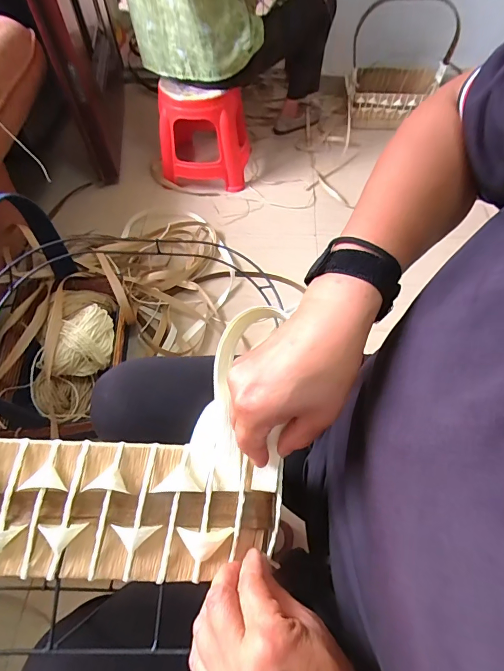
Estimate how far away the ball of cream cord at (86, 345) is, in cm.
86.0
